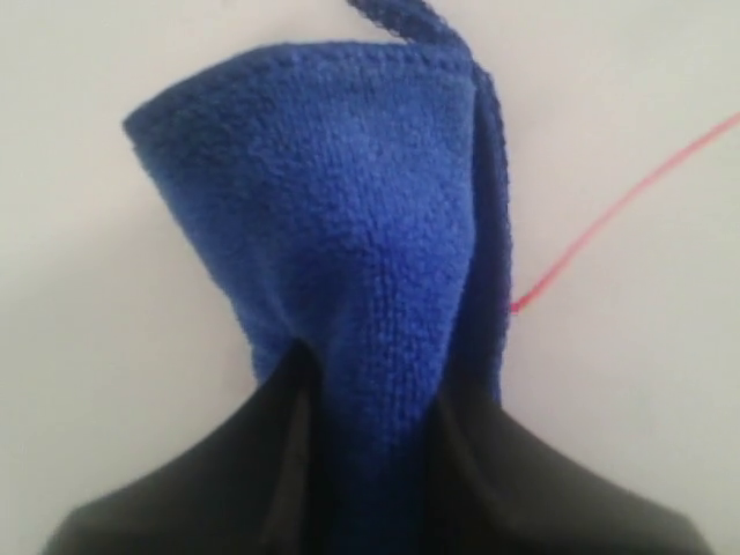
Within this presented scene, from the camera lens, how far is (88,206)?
0.152 metres

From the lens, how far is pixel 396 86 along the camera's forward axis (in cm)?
9.2

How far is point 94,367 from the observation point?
15.2 centimetres

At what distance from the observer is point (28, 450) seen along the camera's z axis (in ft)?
0.505

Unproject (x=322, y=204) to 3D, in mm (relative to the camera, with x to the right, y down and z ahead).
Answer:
(-7, -8, 90)

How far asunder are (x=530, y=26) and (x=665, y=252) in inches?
2.47

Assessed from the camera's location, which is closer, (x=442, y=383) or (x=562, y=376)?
(x=442, y=383)

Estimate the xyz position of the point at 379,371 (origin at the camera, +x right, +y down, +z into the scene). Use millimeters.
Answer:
(2, 19, 90)

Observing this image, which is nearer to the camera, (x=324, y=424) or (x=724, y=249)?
(x=324, y=424)

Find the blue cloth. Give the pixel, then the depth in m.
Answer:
(360, 231), 0.090 m

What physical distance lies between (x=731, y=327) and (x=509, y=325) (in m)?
0.050

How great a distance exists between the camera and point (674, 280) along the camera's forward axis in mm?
135

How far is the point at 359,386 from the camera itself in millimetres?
90

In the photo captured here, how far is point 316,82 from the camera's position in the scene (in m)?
0.089

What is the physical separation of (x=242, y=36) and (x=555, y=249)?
9.6 centimetres

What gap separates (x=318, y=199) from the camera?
0.090 metres

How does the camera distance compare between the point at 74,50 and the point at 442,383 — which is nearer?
the point at 442,383
